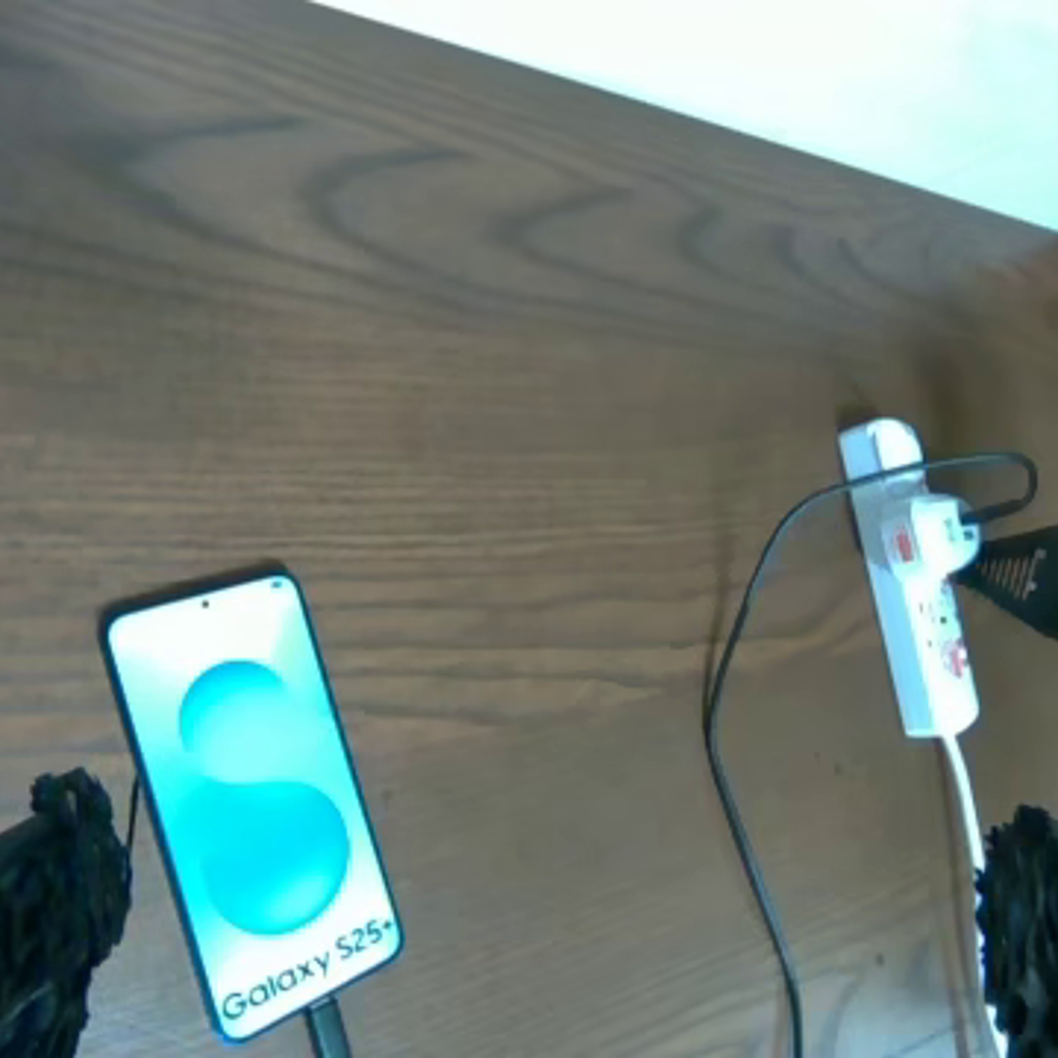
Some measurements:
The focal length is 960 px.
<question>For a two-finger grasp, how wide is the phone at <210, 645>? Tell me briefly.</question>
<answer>About 7.3 centimeters, judging by the image.</answer>
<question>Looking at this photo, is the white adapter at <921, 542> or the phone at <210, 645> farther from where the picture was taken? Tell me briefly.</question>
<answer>The white adapter, I'd say.</answer>
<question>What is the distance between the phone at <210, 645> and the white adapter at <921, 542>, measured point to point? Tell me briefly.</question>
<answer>approx 41.3 centimeters</answer>
